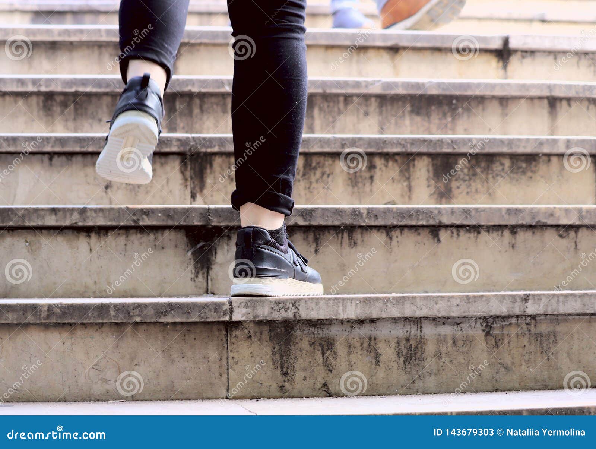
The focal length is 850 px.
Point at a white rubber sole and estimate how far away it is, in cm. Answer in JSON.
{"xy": [275, 288], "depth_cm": 141.6}
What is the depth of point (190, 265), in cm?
161.0
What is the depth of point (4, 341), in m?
1.39
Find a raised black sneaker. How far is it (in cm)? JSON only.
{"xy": [132, 133], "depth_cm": 125.2}
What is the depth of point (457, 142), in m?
1.80
